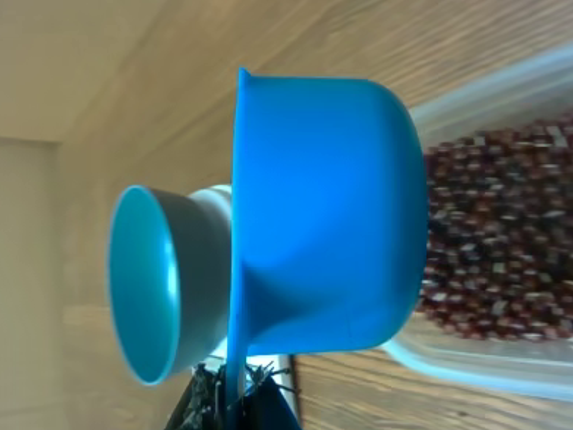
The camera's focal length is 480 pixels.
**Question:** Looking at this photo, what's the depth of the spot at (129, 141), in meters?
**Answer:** 0.696 meters

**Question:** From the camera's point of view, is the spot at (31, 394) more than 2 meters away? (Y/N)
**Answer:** N

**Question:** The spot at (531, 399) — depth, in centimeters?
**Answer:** 24.6 centimeters

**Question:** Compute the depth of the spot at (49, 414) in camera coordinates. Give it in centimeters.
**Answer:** 105.0 centimeters

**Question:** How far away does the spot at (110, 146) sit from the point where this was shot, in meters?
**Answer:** 0.774 meters

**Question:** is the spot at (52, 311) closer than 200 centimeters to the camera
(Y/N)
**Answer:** Y

